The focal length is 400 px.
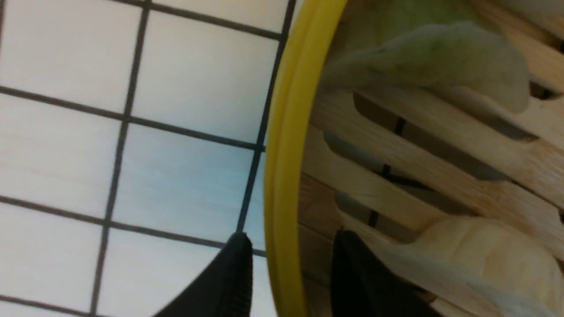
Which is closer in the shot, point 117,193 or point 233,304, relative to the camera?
point 233,304

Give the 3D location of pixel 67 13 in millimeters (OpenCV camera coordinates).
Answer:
(-69, -47, 127)

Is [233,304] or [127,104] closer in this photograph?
[233,304]

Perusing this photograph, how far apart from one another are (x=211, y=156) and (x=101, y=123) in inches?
1.48

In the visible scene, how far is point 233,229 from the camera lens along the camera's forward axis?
139mm

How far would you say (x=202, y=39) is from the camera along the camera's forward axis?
0.420 feet

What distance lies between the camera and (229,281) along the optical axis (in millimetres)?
86

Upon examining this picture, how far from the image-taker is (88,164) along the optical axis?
5.29 inches

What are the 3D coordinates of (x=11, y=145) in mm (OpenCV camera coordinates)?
(-91, -6, 133)

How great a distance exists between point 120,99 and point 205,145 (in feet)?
0.10

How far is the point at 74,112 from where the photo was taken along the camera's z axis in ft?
0.43

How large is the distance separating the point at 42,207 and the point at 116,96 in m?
0.05

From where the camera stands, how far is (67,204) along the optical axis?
0.14 m

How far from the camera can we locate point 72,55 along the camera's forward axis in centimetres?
12.9

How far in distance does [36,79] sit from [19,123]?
0.052ft

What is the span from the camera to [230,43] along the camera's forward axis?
0.421 feet

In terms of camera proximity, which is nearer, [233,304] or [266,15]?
[233,304]
